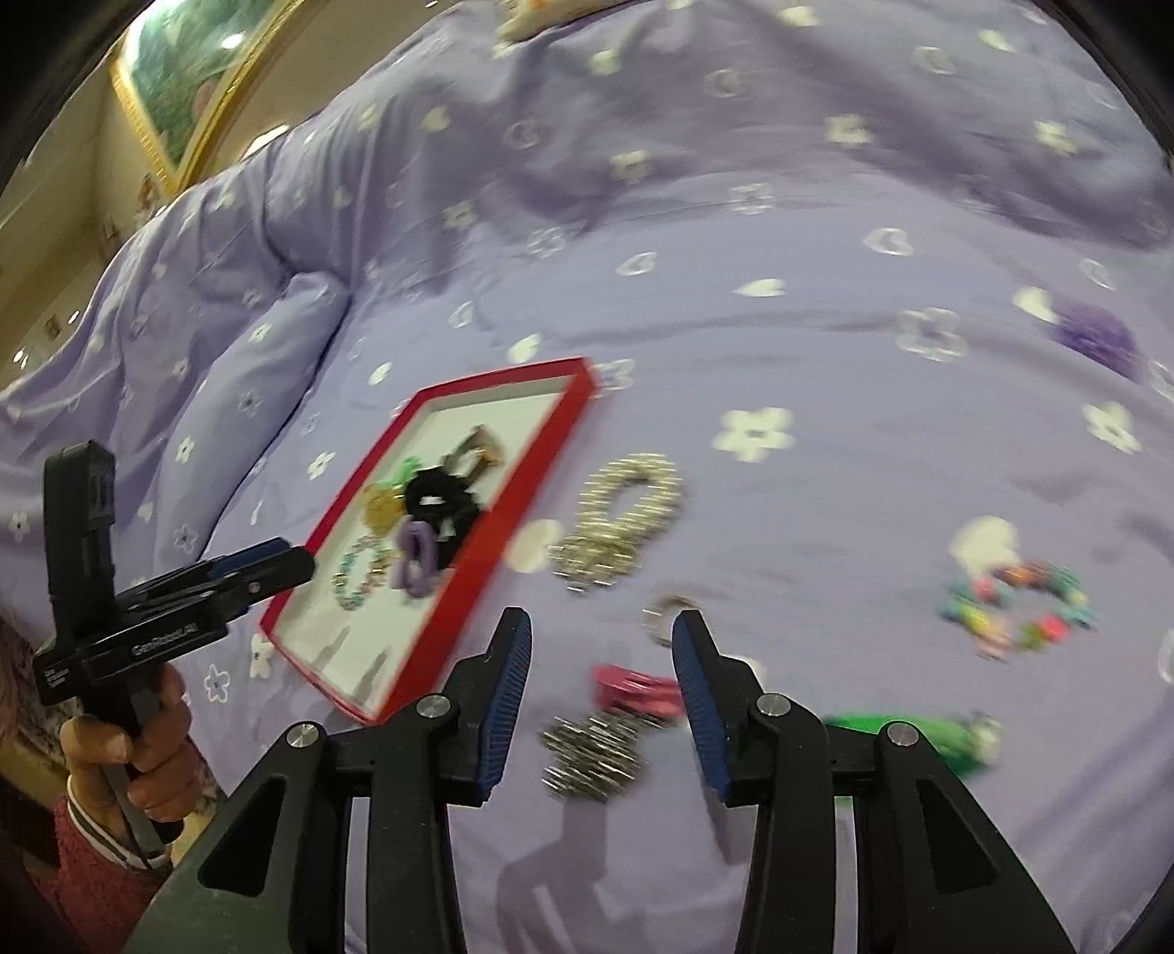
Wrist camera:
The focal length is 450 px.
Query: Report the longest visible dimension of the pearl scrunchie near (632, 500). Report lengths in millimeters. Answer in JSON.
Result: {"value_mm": 87}
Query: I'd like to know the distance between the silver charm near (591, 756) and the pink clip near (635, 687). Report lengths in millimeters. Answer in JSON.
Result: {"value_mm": 35}
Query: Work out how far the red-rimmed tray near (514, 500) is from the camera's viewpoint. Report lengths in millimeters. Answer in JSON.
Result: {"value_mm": 270}
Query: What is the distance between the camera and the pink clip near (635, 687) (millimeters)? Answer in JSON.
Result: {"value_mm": 170}
